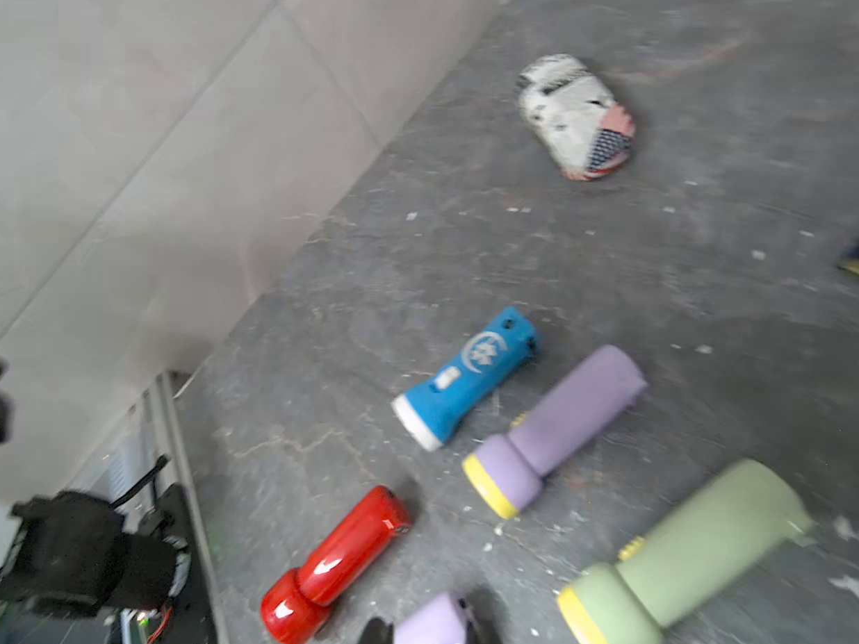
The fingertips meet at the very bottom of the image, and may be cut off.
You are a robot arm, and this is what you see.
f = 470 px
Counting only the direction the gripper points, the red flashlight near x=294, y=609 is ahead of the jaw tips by 17 centimeters.
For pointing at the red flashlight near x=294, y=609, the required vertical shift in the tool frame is down.
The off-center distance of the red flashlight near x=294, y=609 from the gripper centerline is 10 centimeters left.
